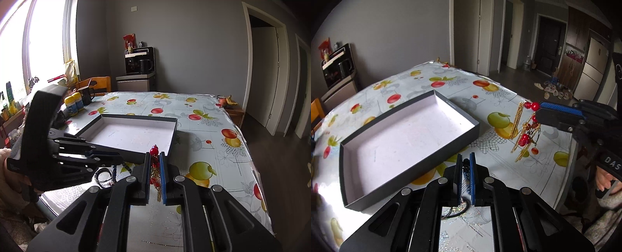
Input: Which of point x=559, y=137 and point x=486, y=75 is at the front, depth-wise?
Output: point x=559, y=137
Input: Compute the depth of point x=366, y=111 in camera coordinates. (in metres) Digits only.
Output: 0.30
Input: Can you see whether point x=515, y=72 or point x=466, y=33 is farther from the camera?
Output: point x=515, y=72
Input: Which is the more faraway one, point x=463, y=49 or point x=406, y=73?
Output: point x=463, y=49
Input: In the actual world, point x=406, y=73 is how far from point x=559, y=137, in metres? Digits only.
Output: 0.68
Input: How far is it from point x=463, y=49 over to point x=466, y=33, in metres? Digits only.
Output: 0.32
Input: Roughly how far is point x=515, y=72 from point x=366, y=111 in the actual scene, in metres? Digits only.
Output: 3.07
